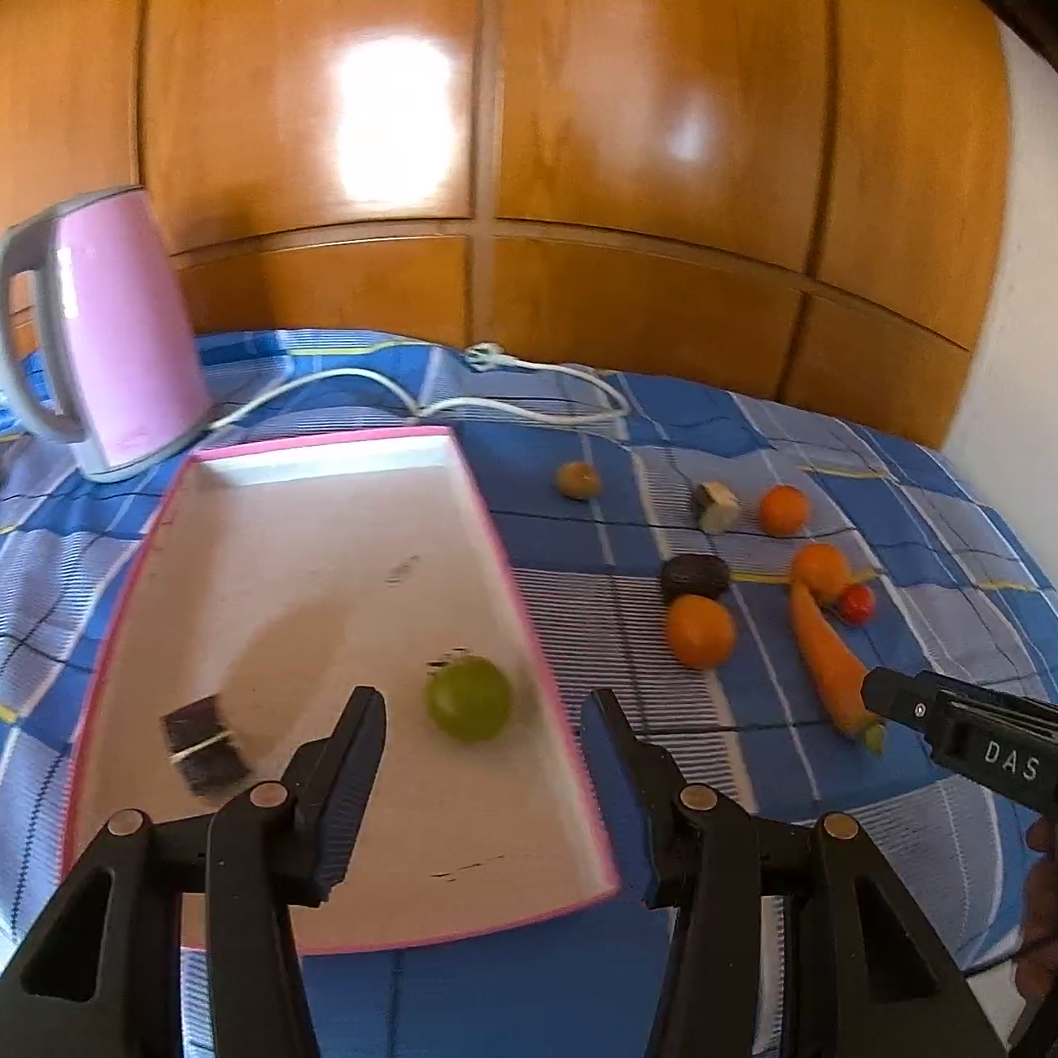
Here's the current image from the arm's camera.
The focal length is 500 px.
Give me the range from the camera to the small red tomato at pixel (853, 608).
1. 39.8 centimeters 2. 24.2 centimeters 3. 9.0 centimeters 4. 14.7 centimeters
2
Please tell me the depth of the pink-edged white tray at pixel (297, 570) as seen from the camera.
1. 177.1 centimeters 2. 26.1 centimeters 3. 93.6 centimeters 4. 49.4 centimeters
2
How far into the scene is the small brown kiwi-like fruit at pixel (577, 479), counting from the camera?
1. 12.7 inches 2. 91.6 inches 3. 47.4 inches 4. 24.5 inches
1
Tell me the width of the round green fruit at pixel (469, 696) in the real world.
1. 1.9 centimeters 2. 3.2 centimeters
2
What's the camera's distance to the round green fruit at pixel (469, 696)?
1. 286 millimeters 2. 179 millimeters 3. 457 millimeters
2
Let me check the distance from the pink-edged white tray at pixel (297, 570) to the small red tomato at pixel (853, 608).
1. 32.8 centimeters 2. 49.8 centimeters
1
